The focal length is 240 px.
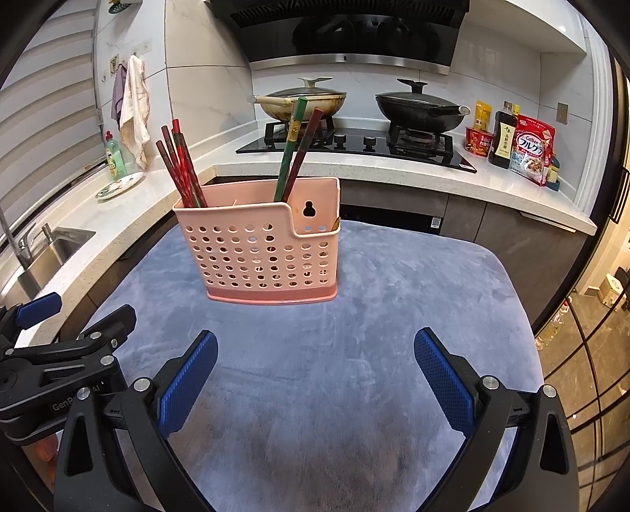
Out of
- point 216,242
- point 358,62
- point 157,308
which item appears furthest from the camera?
point 358,62

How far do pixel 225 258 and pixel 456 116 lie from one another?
764 mm

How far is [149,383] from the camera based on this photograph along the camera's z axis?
0.215ft

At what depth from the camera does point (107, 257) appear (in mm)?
352

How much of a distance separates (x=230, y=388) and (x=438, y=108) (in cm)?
76.3

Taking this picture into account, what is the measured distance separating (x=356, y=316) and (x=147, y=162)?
893mm

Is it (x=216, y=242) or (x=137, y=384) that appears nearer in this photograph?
(x=137, y=384)

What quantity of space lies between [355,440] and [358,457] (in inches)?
0.72

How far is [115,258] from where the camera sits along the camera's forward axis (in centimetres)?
37.2

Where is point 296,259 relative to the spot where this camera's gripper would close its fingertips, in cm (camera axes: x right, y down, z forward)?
(-2.4, -4.3, 14.7)

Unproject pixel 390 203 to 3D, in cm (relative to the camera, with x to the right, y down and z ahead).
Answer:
(20.0, -16.5, 62.8)

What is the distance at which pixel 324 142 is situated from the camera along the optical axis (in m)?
0.744

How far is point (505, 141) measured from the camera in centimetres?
61.7

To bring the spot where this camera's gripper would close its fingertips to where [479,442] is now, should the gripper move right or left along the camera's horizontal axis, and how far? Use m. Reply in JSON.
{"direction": "right", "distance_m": 0.044}

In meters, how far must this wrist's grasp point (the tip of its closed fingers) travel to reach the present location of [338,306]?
0.192

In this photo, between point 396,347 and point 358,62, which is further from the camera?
point 358,62

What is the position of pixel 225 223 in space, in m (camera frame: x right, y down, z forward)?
(-0.095, -0.043, 0.240)

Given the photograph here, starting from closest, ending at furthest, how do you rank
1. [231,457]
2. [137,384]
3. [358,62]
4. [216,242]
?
1. [137,384]
2. [231,457]
3. [216,242]
4. [358,62]

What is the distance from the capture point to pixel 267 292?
0.312m

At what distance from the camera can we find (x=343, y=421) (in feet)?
0.673

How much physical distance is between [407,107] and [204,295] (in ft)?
2.400

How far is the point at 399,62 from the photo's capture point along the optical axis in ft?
2.335

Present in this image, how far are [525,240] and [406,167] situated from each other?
1.515 feet

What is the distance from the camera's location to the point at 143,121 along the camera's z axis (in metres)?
0.562

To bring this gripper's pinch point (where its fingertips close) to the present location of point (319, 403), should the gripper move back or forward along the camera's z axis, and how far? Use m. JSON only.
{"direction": "forward", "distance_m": 0.092}

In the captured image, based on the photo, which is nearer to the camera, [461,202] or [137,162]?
[461,202]

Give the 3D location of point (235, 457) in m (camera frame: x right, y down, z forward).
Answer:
(-0.078, 0.186, 0.172)
